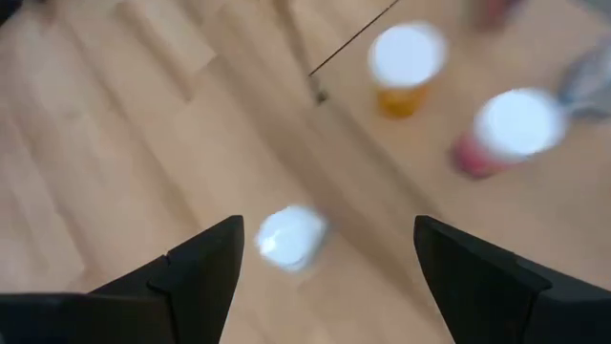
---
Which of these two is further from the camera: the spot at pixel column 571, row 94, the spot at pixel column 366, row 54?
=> The spot at pixel column 366, row 54
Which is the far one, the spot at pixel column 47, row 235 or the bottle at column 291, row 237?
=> The spot at pixel column 47, row 235
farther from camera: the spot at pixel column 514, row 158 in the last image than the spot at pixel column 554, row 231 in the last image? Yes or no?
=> No
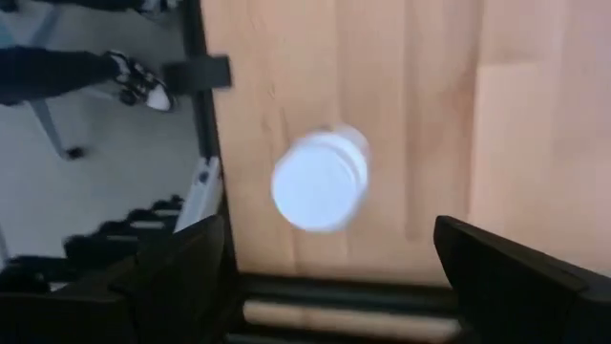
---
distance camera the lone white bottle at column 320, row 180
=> 14.9 cm
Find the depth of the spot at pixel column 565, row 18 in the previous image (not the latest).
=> 24.7 cm
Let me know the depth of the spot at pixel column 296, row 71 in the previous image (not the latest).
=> 34.3 cm
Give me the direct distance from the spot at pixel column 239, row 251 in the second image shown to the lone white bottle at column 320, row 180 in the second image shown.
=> 16.4 cm
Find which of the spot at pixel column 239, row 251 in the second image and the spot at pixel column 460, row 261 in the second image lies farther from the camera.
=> The spot at pixel column 239, row 251 in the second image
